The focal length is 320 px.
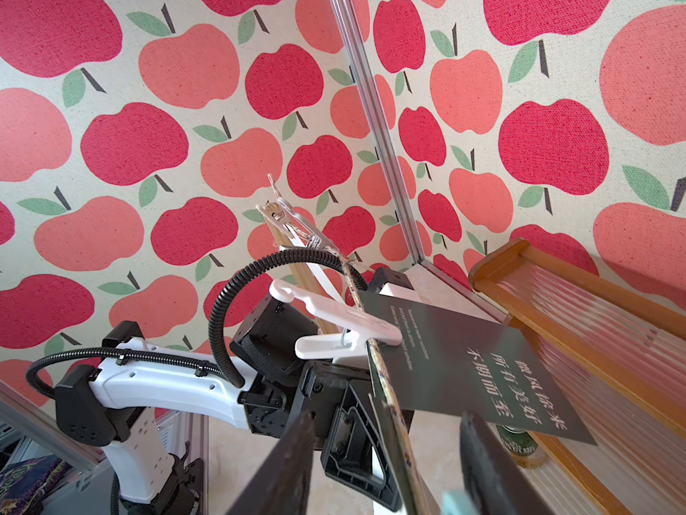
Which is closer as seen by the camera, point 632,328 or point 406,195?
point 632,328

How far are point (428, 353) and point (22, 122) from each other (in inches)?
33.37

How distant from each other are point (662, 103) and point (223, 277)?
906 mm

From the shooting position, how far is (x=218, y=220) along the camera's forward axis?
0.835 m

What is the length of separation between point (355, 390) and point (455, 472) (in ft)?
1.376

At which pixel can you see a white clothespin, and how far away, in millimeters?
(366, 328), 184 millimeters

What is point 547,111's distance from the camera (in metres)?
0.425

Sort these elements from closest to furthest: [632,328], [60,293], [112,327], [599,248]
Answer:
[632,328], [599,248], [60,293], [112,327]

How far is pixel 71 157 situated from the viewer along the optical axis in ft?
2.309

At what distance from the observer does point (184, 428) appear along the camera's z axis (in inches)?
34.73

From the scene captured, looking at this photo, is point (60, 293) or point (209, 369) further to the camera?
point (60, 293)

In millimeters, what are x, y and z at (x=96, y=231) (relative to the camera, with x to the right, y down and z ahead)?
(-527, -54, 764)

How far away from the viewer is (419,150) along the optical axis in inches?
30.53

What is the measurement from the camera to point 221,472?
731 millimetres

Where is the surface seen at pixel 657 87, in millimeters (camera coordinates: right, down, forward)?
(344, -172, 299)

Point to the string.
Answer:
(394, 408)

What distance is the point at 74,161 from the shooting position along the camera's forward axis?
70.7cm

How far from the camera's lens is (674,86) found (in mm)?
285

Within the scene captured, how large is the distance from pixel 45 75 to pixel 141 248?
1.109 feet
